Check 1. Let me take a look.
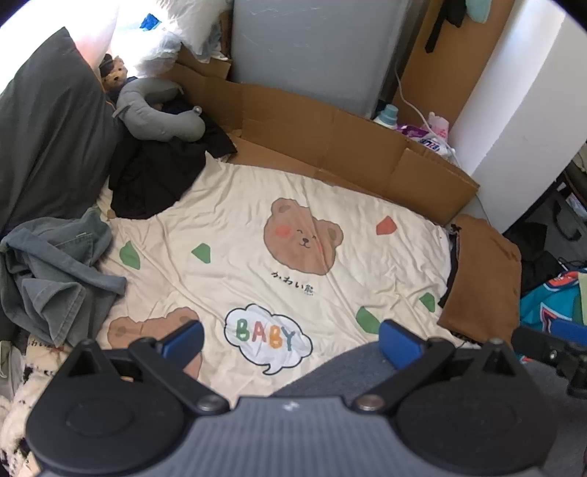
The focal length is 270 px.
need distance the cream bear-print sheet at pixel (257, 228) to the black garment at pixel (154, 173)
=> They're about 12.0 inches apart.
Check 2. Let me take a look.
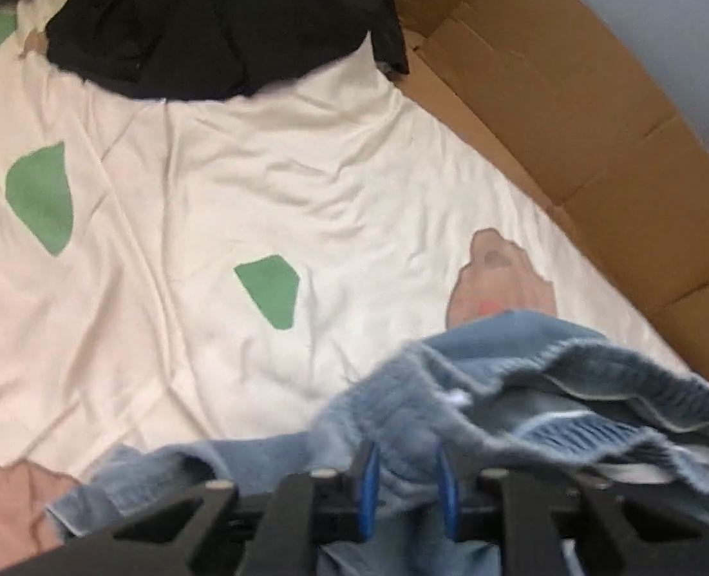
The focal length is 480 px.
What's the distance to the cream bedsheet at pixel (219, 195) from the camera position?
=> Estimated at 12.5 inches.
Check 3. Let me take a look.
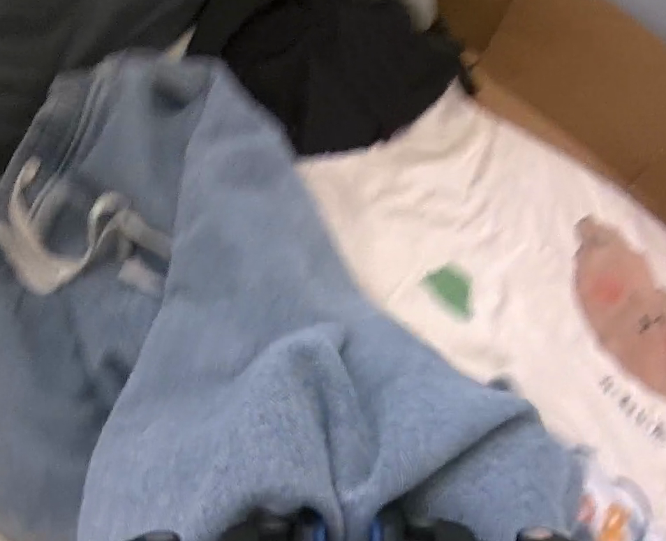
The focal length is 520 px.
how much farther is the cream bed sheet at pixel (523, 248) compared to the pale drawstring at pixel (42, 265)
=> About 6.9 inches further away.
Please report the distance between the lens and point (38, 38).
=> Around 13.2 inches.
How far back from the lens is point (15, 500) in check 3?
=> I'd estimate 8.4 inches.
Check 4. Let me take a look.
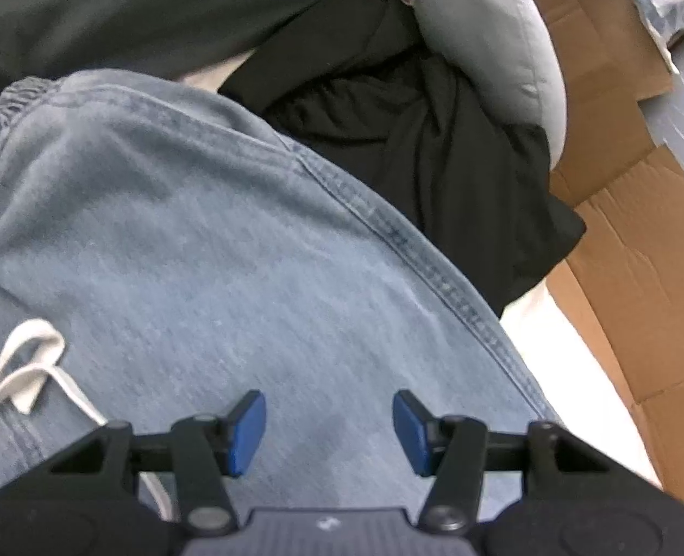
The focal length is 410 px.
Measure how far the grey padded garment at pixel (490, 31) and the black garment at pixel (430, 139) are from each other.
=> Roughly 3.8 inches in a straight line.
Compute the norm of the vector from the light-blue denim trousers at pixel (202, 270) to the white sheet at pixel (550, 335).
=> Around 13.3 inches.
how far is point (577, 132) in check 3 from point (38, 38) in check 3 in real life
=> 27.7 inches
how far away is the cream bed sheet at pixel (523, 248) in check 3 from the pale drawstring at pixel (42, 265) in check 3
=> approx 17.2 inches
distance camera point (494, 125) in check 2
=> It's roughly 23.8 inches from the lens.
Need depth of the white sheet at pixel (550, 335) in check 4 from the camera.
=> 14.6 inches, roughly.
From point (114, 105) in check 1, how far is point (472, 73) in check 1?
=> 43.3 inches or so.
